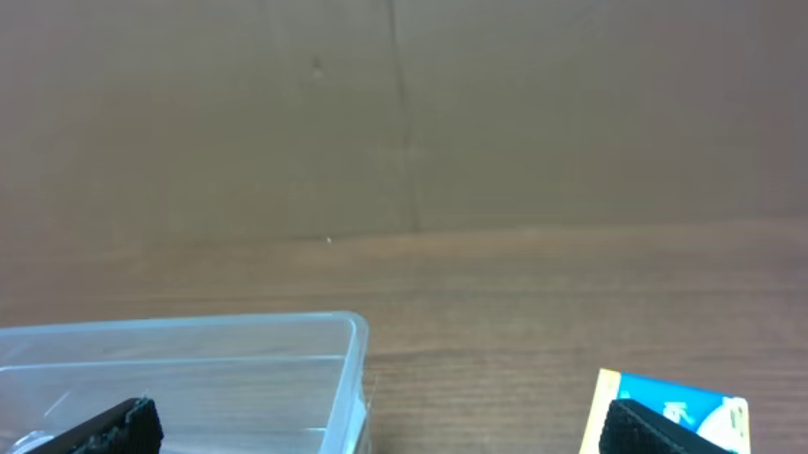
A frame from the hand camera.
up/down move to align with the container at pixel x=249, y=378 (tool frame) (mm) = 146 down
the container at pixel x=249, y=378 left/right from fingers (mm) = 89 to the left
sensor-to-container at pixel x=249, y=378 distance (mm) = 330
